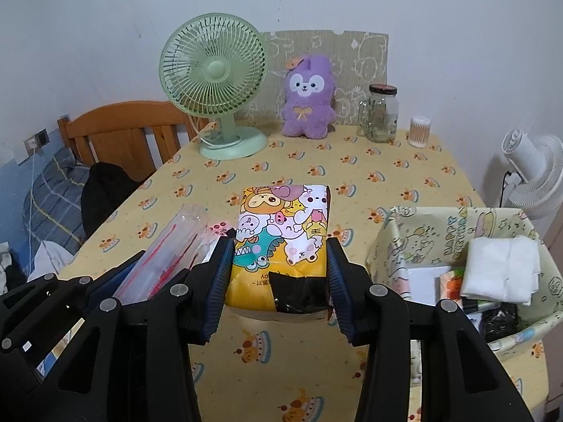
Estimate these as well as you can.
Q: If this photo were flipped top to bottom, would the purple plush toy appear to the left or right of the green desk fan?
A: right
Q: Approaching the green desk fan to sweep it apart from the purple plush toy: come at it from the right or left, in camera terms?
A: right
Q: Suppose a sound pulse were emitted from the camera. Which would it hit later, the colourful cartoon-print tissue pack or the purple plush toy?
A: the purple plush toy
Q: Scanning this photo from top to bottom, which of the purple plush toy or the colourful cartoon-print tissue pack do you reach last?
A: the colourful cartoon-print tissue pack
